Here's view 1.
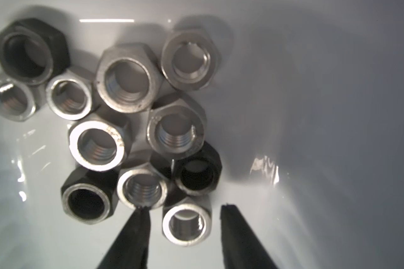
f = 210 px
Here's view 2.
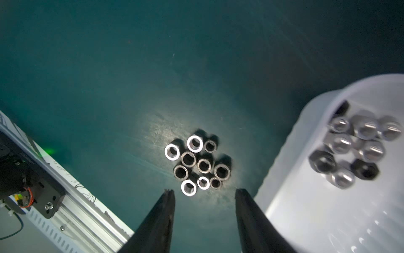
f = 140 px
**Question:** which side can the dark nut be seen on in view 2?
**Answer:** Right.

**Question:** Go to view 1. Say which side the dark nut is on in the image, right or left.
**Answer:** Left.

